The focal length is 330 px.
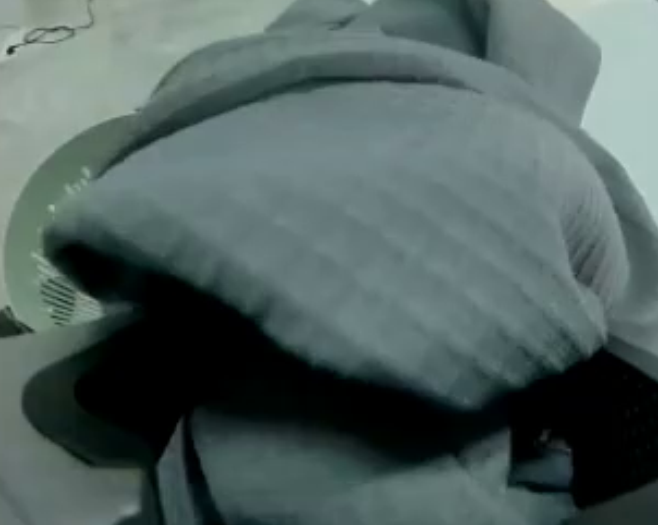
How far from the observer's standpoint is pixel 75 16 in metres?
0.963

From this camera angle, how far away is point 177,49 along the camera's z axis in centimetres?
91.9

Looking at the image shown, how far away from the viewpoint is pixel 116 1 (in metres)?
1.014

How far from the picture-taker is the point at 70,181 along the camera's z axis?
1.497ft

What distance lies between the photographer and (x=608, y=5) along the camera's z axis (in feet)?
1.024

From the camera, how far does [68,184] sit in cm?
45.3

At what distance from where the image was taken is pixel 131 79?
0.854 meters

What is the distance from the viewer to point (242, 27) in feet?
3.232
